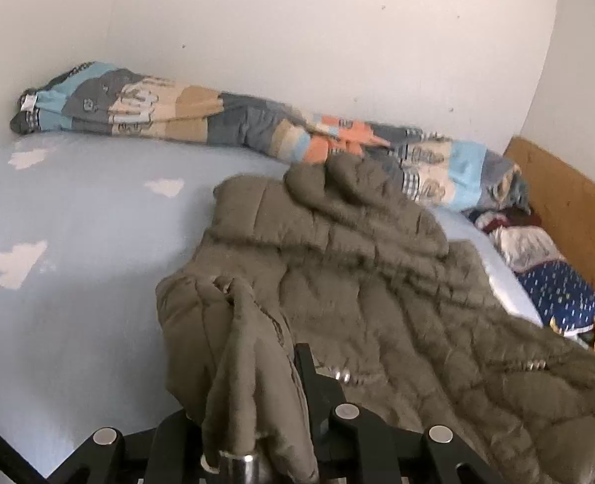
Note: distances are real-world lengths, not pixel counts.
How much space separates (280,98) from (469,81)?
880 millimetres

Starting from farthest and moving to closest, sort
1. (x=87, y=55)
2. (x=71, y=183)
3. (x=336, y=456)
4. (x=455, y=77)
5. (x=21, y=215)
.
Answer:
(x=455, y=77) > (x=87, y=55) > (x=71, y=183) > (x=21, y=215) > (x=336, y=456)

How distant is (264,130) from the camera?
2.562 feet

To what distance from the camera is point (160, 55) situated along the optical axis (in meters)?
1.007

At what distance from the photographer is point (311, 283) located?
0.348m

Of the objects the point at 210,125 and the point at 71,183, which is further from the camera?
the point at 210,125

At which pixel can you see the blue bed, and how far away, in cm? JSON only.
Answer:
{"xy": [51, 290], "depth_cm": 25.9}

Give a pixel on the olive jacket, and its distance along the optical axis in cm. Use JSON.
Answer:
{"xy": [374, 280], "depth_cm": 39.8}

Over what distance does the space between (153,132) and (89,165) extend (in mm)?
236

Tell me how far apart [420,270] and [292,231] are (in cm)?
19.6

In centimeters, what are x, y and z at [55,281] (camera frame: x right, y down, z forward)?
(-27.7, 3.8, 27.0)

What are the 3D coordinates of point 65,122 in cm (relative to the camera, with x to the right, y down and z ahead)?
(-62.8, -35.6, 62.5)

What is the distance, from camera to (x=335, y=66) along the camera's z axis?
1.104m

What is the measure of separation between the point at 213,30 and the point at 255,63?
23.2 cm

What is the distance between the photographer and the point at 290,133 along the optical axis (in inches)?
30.65

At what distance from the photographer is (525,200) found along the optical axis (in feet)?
3.265

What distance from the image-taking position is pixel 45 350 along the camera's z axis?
20.2 centimetres

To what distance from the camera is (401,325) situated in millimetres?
336

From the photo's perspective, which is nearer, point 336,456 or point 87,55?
point 336,456
